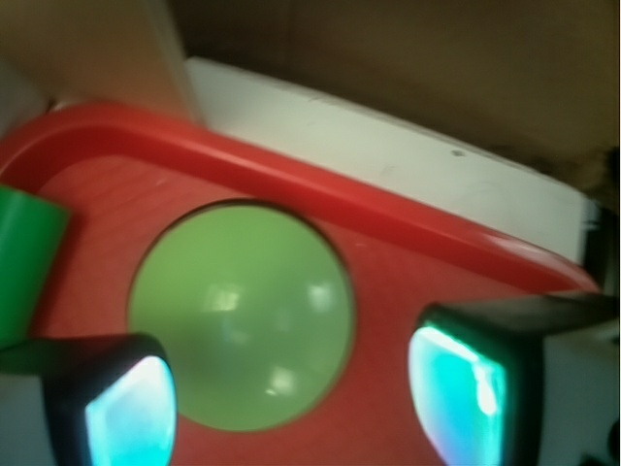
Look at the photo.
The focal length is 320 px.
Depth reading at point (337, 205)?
~12.7 centimeters
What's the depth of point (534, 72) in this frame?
~12.1 centimeters
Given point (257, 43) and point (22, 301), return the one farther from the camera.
point (257, 43)
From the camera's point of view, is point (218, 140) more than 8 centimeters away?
yep
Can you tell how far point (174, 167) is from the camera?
~13.1 centimeters
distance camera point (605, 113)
~12.4 centimeters
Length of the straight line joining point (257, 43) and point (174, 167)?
~7.2 centimeters
